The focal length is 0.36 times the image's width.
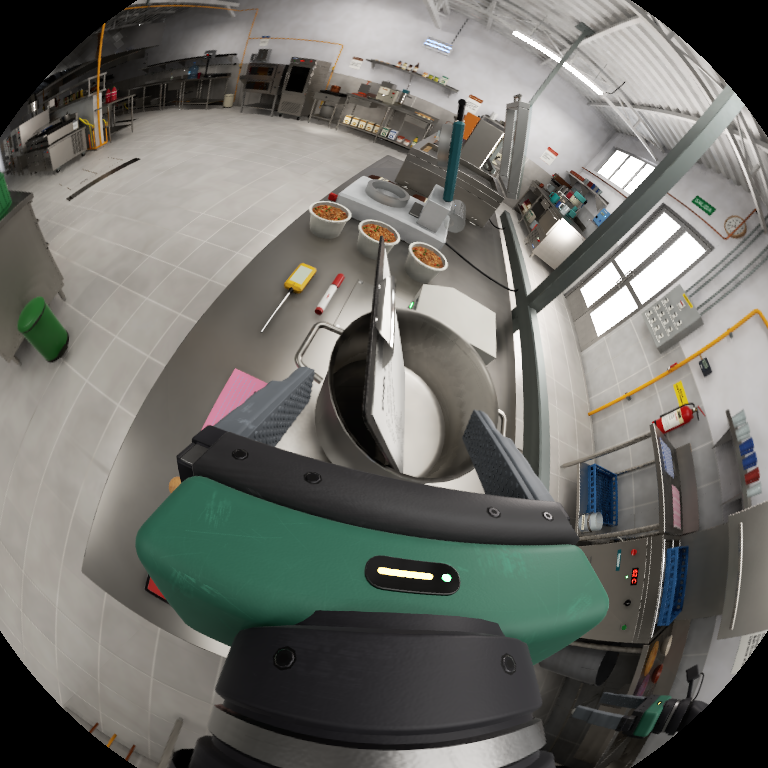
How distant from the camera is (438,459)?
500mm

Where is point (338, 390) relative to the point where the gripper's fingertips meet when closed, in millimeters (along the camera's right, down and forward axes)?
(-88, -3, 313)

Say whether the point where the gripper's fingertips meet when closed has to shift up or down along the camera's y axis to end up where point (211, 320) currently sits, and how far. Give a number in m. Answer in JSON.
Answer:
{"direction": "up", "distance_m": 0.140}

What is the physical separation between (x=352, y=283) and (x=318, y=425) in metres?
0.377

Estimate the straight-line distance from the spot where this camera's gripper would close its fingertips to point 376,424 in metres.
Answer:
0.040

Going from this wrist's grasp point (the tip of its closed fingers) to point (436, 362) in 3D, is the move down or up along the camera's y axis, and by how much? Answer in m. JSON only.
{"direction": "up", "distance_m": 0.056}

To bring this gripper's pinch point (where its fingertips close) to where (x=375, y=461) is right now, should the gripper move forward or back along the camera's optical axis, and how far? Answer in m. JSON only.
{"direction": "forward", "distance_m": 0.117}

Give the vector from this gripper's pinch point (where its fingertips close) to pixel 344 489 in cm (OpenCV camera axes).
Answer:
(-1.5, 1.1, -12.1)

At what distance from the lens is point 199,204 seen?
68.52 inches

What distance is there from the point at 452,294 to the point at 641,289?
3.443 m

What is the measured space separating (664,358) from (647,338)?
34.7 cm

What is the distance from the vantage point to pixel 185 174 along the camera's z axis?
187.2 centimetres

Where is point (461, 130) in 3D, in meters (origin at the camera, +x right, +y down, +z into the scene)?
(0.202, -0.661, 0.480)

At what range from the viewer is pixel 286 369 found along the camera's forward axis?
48.0 centimetres

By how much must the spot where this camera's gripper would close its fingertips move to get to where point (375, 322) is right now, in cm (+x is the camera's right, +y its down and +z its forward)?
(-1.2, -6.7, 4.4)

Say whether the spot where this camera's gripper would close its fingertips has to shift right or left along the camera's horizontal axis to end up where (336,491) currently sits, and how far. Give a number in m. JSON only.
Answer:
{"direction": "left", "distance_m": 0.017}

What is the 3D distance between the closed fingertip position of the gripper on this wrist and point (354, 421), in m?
0.308

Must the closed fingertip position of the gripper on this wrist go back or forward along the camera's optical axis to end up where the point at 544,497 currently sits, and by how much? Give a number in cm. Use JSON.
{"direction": "back", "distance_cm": 9.0}

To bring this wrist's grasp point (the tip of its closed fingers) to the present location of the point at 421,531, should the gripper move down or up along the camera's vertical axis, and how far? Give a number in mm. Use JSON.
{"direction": "down", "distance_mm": 19}

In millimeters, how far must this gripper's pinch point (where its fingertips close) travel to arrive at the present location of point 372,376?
35
